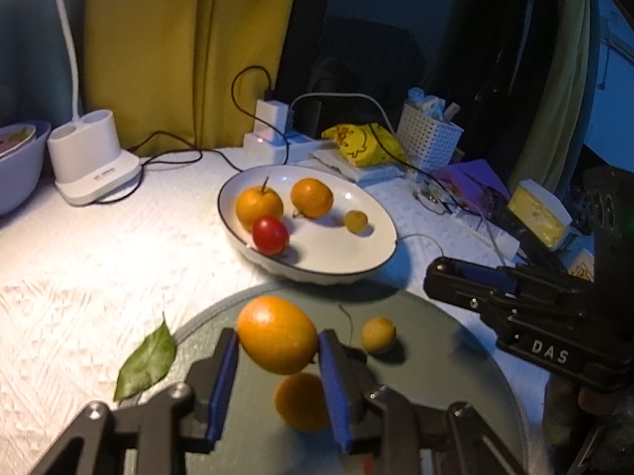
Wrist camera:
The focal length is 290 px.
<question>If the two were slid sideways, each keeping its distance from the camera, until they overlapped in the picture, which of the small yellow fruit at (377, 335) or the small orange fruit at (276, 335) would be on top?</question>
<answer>The small orange fruit</answer>
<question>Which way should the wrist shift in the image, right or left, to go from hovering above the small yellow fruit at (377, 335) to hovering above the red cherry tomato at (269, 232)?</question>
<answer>Left</answer>
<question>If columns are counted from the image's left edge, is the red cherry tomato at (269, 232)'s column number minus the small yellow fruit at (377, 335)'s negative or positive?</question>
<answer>Negative</answer>
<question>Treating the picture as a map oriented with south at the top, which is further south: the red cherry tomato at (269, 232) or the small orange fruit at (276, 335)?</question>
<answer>The red cherry tomato</answer>
